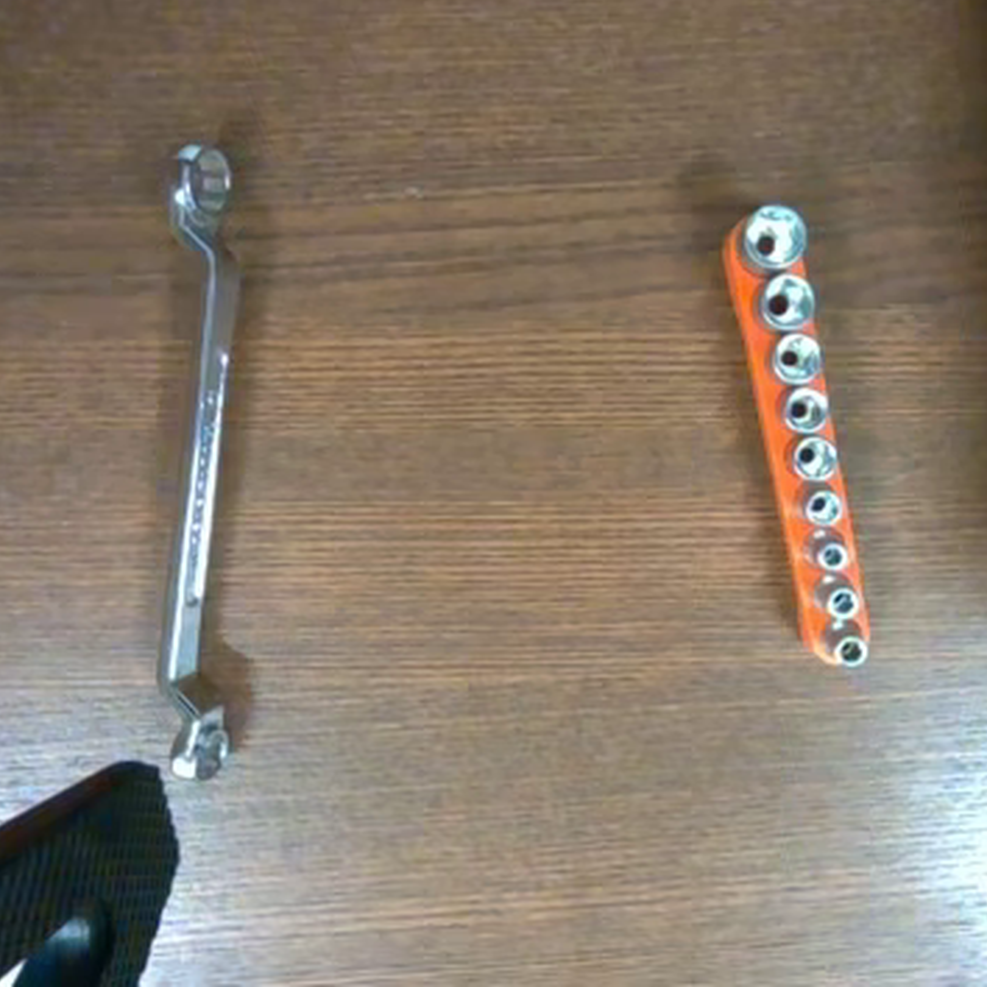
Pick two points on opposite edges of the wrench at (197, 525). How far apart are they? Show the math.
Actual span ≈ 16.2 cm
Edge pixels: (193, 779), (205, 146)
Span in pixels = √((205 − 193)² + (779 − 146)²) = 633 px
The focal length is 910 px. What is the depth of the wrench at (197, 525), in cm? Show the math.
Distance = focal length × actual span / span in pixels = 910 × 16.2 / 633 = 23.3 cm
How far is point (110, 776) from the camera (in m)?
0.087
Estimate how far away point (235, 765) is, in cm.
25.0
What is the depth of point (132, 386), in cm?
24.0
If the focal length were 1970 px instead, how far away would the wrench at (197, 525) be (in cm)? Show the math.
Distance = focal length × actual span / span in pixels = 1970 × 16.2 / 633 = 50.4 cm
